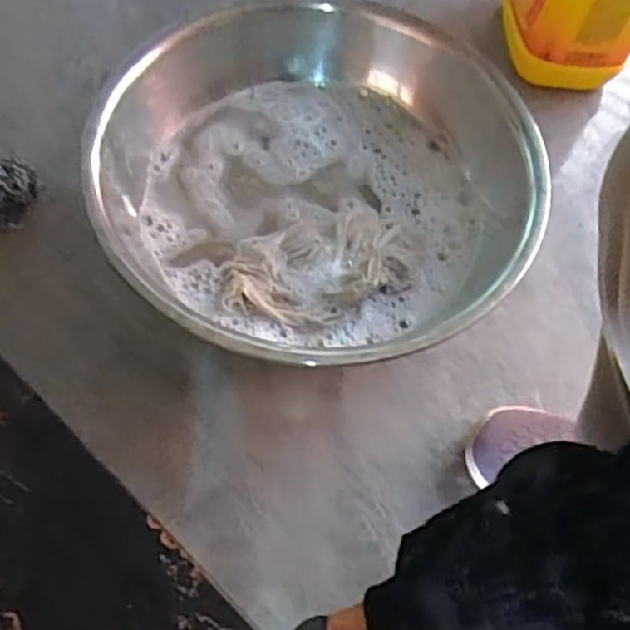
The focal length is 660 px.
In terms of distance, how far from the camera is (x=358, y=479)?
54.6cm

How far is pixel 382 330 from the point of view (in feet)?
1.894

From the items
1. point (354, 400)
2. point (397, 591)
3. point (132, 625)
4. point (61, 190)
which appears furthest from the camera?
point (61, 190)

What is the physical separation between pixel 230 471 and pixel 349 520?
0.101 metres

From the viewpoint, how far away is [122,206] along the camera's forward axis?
60.7cm

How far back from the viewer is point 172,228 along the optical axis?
1.985 ft

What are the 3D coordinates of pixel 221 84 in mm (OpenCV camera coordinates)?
(-97, -240, 669)

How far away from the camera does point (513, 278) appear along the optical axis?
1.688 feet

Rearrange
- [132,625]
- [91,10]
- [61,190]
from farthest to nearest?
[91,10]
[61,190]
[132,625]

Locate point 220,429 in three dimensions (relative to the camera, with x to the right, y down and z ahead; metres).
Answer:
(-0.077, 0.093, 0.558)

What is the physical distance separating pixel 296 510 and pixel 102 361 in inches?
8.16

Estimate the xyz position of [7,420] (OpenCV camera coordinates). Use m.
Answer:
(-0.251, 0.085, 0.554)

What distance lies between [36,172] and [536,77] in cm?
56.8

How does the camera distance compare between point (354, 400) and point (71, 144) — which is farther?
point (71, 144)

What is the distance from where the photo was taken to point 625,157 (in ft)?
0.913

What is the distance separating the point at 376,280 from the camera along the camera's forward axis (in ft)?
1.895

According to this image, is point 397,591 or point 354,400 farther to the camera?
point 354,400

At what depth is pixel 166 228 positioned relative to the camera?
60.5cm

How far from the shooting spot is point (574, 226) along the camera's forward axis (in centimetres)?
69.6

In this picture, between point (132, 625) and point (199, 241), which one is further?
point (199, 241)

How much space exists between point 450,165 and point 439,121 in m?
0.046

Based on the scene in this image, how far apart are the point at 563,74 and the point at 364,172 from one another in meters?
0.279

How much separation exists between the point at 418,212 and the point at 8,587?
45.5cm
